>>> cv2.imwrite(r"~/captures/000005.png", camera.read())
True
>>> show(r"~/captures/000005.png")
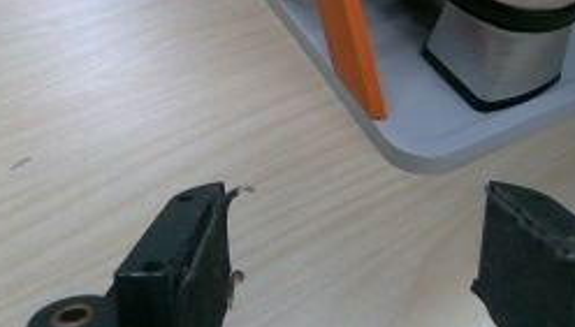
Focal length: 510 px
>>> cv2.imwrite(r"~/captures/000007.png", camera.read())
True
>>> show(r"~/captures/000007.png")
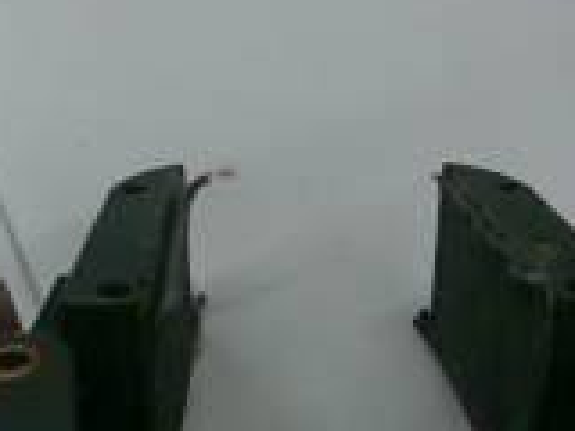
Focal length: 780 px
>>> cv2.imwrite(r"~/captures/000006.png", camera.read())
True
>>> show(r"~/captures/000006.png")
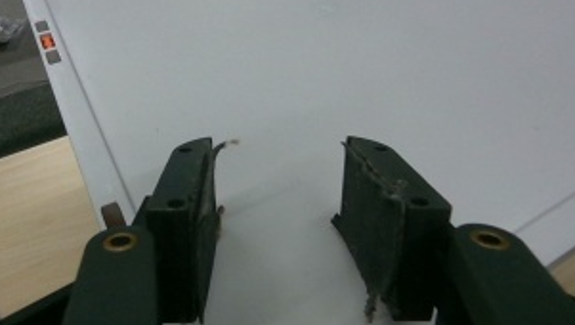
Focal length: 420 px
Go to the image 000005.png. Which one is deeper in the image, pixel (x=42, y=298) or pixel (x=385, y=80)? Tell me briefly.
I'd go with pixel (x=385, y=80).
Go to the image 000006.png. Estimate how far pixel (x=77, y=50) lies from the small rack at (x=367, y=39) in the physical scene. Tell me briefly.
I get 11.9cm.
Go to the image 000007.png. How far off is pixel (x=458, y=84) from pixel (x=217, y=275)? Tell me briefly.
approx 7.2cm
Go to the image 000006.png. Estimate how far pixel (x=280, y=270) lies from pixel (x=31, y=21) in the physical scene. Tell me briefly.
My estimate is 15.0cm.
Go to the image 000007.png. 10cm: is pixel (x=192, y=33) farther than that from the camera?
yes
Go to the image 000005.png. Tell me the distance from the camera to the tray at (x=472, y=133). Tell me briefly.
Depth: 21.9cm.
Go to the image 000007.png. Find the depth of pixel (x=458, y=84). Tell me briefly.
That's 15.0cm.
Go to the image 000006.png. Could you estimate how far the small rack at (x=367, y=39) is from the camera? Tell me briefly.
Around 17.7cm.
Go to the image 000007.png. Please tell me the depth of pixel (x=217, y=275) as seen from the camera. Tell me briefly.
Approximately 10.2cm.
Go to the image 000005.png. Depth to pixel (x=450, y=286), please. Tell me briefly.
18.7cm.
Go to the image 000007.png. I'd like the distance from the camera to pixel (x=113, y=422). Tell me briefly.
Depth: 7.4cm.
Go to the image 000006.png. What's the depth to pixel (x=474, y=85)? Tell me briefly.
Somewhere near 16.0cm.
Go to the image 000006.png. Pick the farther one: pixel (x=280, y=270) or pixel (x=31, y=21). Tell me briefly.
Pixel (x=31, y=21), I'd say.
